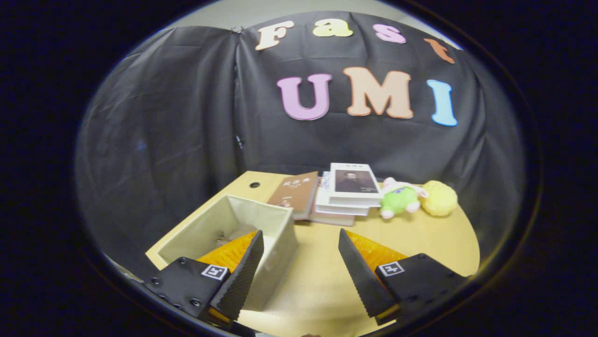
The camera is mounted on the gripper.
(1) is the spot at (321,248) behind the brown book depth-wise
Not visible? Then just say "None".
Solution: No
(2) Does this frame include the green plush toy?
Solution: Yes
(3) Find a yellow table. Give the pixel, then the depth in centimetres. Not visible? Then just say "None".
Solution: (420,234), 34.7cm
